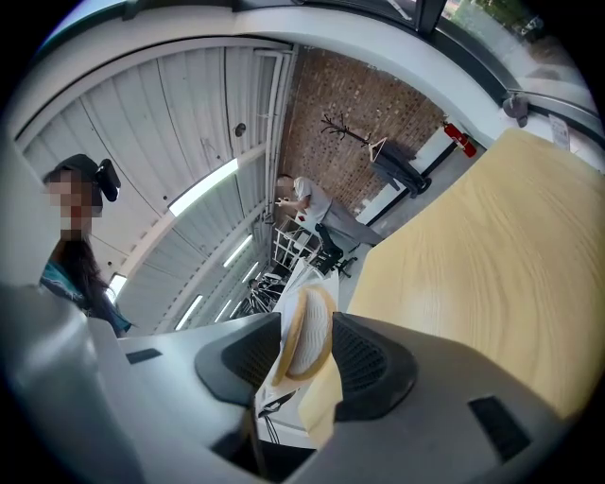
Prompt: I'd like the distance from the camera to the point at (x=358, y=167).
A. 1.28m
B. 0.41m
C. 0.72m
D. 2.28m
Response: D. 2.28m

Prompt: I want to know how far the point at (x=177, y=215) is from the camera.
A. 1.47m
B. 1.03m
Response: A. 1.47m

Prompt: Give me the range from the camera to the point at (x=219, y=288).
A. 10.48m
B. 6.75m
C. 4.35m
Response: C. 4.35m

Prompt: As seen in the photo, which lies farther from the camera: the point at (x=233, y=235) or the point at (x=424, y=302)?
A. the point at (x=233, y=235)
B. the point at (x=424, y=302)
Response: A. the point at (x=233, y=235)

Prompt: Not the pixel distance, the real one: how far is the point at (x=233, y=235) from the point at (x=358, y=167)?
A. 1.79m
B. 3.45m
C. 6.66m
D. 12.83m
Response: B. 3.45m

